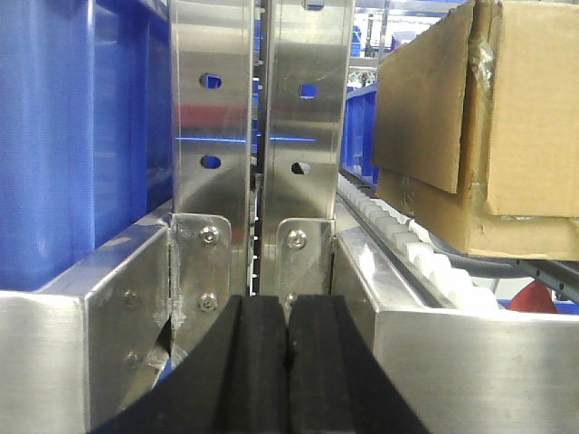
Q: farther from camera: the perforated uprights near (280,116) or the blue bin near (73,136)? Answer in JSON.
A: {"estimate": "perforated uprights"}
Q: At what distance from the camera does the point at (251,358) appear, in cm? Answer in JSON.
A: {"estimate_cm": 8.3}
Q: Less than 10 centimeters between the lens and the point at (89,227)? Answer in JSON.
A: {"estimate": false}
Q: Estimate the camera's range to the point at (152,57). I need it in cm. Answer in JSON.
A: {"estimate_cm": 32.3}
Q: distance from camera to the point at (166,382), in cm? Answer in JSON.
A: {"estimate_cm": 7.3}
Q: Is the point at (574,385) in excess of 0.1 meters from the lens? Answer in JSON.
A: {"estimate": true}
